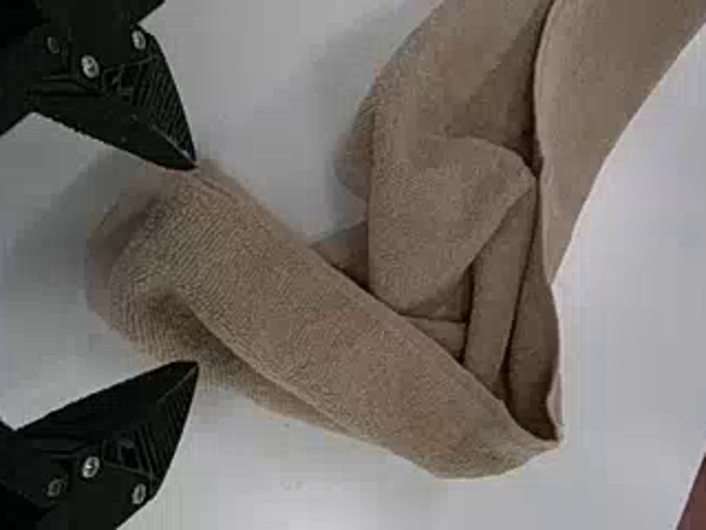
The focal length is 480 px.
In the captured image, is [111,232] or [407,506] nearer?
[111,232]

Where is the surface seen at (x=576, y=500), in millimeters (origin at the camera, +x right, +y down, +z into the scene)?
(183, 193, 382)

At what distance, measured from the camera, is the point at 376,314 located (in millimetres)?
250

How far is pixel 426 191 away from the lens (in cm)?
26.8

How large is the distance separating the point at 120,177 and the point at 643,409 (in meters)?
0.46

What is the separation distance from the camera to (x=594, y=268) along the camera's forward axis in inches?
15.15

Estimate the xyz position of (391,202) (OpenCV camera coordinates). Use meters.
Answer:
(0.021, -0.034, 0.262)

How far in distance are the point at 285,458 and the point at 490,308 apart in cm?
14.7

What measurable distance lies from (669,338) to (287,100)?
415 mm

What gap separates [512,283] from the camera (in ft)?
0.96

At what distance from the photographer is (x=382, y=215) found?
0.26 m

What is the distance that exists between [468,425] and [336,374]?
80 mm

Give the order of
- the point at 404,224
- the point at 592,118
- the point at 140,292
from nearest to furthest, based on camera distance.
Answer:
1. the point at 140,292
2. the point at 404,224
3. the point at 592,118

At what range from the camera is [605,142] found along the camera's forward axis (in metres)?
0.35

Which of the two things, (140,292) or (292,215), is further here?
(292,215)

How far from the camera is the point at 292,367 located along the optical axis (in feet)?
0.79

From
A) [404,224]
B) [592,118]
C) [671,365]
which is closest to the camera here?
[404,224]

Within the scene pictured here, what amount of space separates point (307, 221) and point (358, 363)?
8.3 centimetres

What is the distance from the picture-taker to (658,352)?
17.10 inches

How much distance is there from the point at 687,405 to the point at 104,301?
1.714 ft

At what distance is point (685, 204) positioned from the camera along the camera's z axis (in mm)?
453

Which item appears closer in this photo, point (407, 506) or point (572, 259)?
point (407, 506)

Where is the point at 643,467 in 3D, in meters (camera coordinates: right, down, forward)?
(0.268, 0.187, 0.427)
